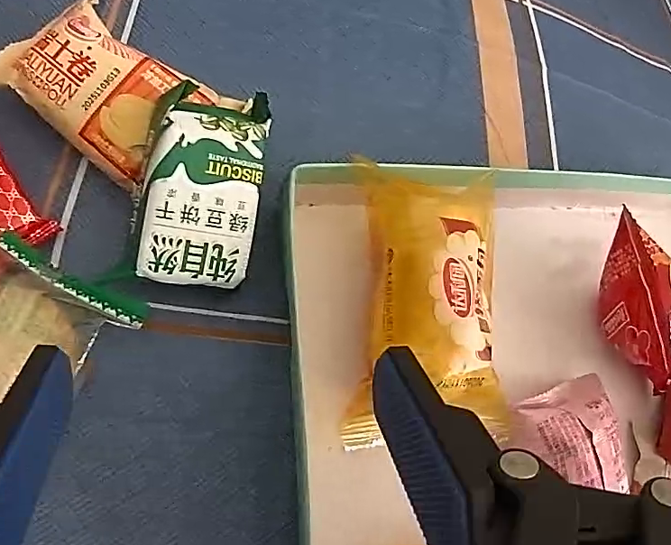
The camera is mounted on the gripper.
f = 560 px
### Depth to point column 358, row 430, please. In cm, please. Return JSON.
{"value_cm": 18.5}

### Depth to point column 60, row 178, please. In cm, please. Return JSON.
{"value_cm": 20.8}

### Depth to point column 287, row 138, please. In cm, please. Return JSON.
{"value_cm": 24.1}

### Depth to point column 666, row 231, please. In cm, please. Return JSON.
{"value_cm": 29.9}

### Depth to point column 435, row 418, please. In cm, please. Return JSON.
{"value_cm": 9.5}

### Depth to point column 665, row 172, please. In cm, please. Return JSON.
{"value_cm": 31.6}

